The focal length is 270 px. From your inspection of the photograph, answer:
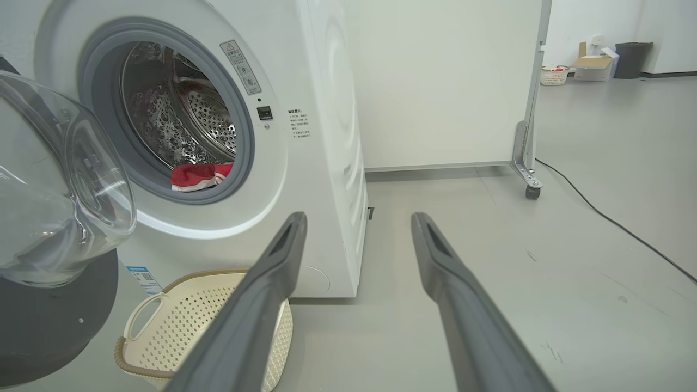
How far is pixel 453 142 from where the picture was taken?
37.35 inches

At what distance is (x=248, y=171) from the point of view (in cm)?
48.4

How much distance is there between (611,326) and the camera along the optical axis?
47.3 centimetres

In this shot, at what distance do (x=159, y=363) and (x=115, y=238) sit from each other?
12.05 inches

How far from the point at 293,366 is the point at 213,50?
55.2 cm

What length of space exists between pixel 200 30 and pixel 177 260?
0.472m

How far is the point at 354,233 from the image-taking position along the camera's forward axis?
63.3 cm

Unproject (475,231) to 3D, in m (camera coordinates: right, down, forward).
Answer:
(0.371, 0.045, 0.776)

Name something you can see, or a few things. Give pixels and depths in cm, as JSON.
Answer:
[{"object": "castor leg", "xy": [530, 190], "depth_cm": 85.9}]

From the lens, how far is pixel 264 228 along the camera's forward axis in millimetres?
530

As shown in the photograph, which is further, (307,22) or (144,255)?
(144,255)

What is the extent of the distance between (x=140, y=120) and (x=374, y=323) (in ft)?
2.150

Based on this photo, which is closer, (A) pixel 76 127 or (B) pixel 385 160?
(A) pixel 76 127

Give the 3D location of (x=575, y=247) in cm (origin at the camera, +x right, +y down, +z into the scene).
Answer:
(57.6, 8.1, 65.9)

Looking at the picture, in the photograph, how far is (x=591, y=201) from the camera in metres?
0.808

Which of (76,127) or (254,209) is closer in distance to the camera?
(76,127)

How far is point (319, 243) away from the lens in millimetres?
533

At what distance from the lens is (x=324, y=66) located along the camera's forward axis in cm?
45.0
